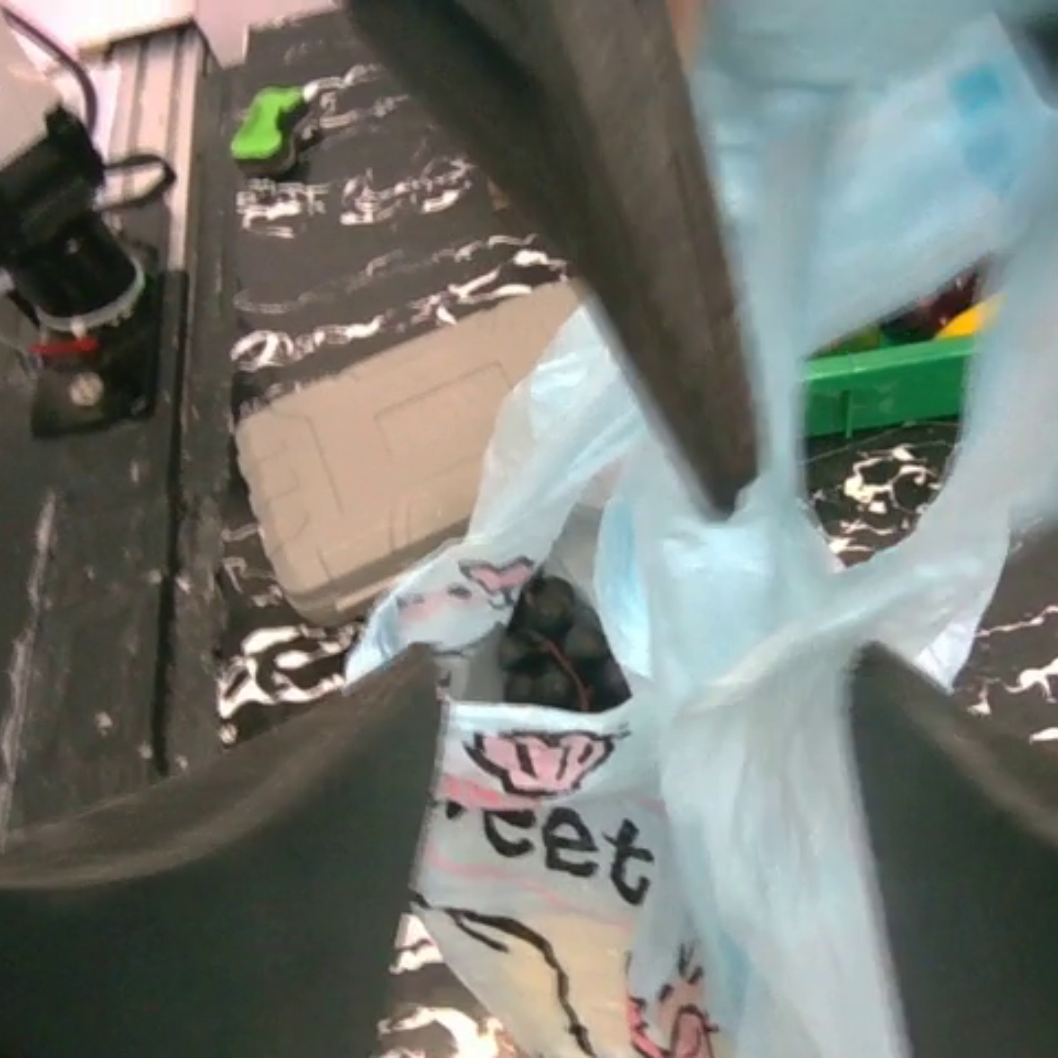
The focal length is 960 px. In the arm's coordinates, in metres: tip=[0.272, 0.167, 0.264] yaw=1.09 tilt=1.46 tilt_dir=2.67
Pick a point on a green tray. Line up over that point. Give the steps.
Green tray: pixel (884, 386)
Where the gripper would land: (710, 959)
Gap right in the image ≈ 0.093 m
Gap up in the image ≈ 0.234 m
Image right, in the arm's axes = (cos(yaw), sin(yaw)) = (cos(1.09), sin(1.09)) = (0.462, 0.887)
Image up, in the arm's axes = (-sin(yaw), cos(yaw)) = (-0.887, 0.462)
Move = gap right * image right + gap up * image up = 0.093 * (0.462, 0.887) + 0.234 * (-0.887, 0.462) = (-0.165, 0.191) m
Goal = tip + move = (0.272, 0.167) + (-0.165, 0.191) = (0.107, 0.358) m
Length of the move = sqrt((-0.165)^2 + 0.191^2) = 0.252 m
Lined up before moving (within 0.02 m)? 0.252 >= 0.02, so no
